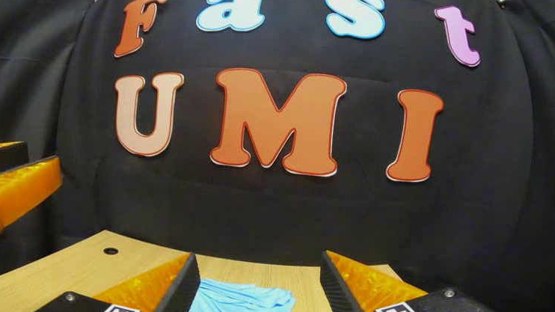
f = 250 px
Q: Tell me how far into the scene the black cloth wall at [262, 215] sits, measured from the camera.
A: It's about 27 in away.
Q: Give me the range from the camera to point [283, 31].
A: About 26 in from the camera.
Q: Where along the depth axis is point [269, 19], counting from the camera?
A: 26 in from the camera.
